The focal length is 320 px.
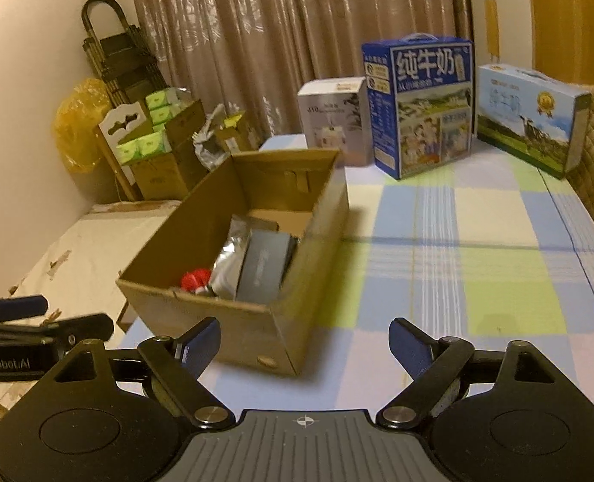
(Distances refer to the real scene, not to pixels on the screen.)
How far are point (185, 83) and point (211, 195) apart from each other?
1677mm

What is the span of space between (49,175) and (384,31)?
6.131ft

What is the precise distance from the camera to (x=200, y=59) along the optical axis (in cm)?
164.3

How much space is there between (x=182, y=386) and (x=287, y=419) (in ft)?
0.09

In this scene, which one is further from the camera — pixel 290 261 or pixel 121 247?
pixel 121 247

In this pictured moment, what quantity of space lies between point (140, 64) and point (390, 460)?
224.0cm

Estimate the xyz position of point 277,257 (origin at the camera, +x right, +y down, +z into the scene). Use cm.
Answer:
(-1.8, 1.5, 30.2)

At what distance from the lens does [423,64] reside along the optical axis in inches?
19.45

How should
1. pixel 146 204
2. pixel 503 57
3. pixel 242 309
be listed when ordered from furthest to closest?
pixel 146 204 > pixel 503 57 > pixel 242 309

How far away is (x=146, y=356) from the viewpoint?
79 mm

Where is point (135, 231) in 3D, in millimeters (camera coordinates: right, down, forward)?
(-685, -41, 1234)

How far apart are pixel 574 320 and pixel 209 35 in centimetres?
199.6

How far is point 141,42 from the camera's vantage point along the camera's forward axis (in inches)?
63.87

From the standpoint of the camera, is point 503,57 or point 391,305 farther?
point 503,57

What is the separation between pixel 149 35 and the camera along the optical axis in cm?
163.2

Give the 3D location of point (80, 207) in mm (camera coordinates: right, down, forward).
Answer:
(-1213, -189, 1486)

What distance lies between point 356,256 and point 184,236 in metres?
0.27

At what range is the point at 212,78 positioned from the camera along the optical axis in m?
1.71

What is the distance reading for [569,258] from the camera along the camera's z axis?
1.232 feet

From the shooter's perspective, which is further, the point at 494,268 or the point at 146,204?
the point at 146,204

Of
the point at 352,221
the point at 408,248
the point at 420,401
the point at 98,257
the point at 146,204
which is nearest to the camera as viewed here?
the point at 420,401

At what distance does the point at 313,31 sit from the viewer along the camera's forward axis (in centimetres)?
136.3

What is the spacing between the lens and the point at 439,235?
0.49 metres
